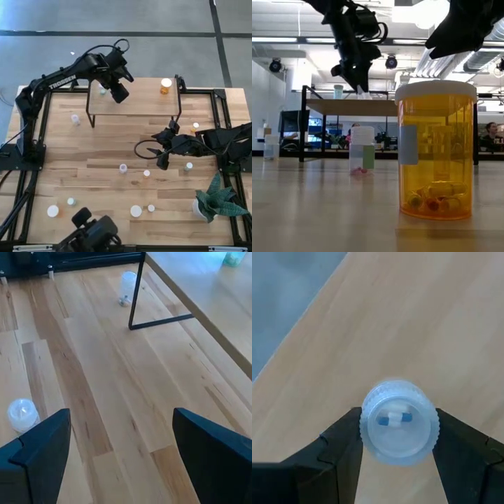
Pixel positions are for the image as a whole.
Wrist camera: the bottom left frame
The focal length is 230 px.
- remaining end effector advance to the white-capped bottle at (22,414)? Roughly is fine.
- 13 centimeters
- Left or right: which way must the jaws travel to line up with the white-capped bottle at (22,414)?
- left
